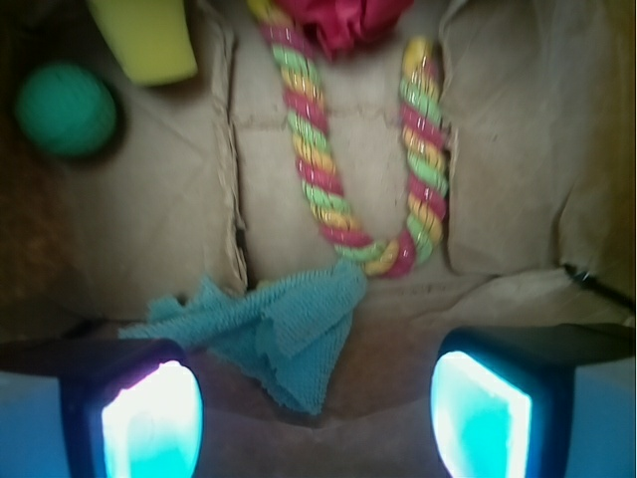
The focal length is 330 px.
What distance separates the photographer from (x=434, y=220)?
14.5 centimetres

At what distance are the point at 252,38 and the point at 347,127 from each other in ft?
0.196

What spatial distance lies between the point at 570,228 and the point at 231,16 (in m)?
0.185

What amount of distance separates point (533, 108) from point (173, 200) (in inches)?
6.91

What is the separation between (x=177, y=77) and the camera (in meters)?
0.126

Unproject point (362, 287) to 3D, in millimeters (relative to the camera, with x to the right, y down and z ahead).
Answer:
(27, 20, 147)

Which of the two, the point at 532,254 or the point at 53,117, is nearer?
the point at 53,117

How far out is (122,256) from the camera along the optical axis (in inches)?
6.34

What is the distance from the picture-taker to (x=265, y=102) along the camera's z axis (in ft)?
0.497

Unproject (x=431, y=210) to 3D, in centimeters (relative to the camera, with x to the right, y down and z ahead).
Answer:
(5.8, -1.5, 14.6)

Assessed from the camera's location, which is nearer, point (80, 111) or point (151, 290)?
point (80, 111)

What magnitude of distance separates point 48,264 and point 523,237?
0.743 ft

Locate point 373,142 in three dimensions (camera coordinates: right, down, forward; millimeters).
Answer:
(34, -48, 156)

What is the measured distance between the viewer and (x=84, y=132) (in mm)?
132

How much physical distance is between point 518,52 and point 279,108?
4.40 inches

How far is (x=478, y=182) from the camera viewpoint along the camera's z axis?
0.149 m

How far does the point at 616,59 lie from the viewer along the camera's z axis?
4.53 inches

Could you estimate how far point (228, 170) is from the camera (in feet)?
0.489

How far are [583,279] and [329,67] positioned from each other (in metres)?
0.150

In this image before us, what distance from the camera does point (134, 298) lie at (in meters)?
0.163
